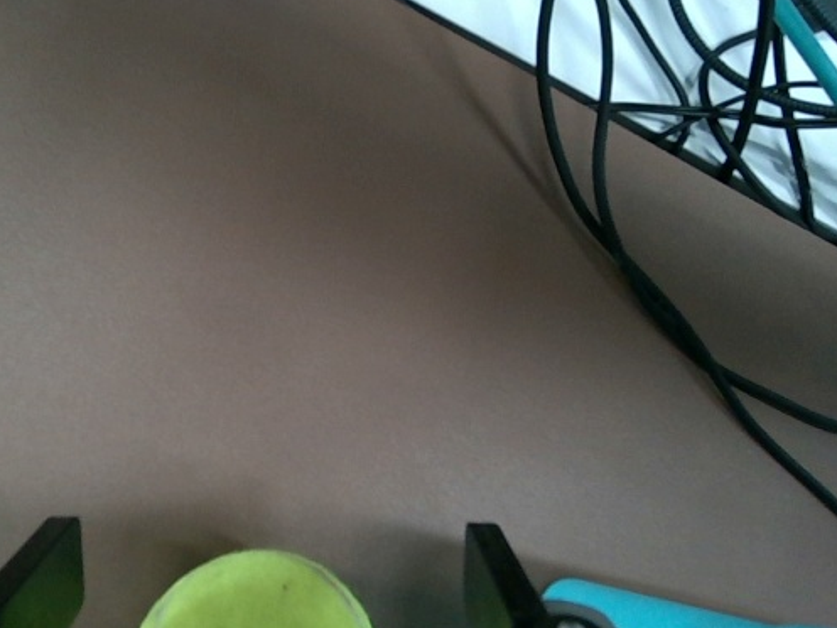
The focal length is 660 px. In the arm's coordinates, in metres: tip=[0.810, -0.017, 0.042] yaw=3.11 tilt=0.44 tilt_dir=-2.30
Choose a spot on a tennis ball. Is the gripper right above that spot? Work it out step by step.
Tennis ball: at (255, 627)
Spot straight below the gripper: (278, 537)
Gap right in the picture ~ -0.011 m
Gap up in the picture ~ -0.015 m
Picture right, in the arm's axes = (cos(yaw), sin(yaw)) = (cos(3.11), sin(3.11)) = (-1.000, 0.032)
Picture up, in the arm's axes = (-sin(yaw), cos(yaw)) = (-0.032, -1.000)
Move = gap right * picture right + gap up * picture up = -0.011 * (-1.000, 0.032) + (-0.015) * (-0.032, -1.000) = (0.011, 0.015) m
Goal = tip + move = (0.810, -0.017) + (0.011, 0.015) = (0.821, -0.002) m
Distance to move = sqrt(0.011**2 + 0.015**2) = 0.019 m
Lined up (within 0.02 m)? 0.019 < 0.02, so yes
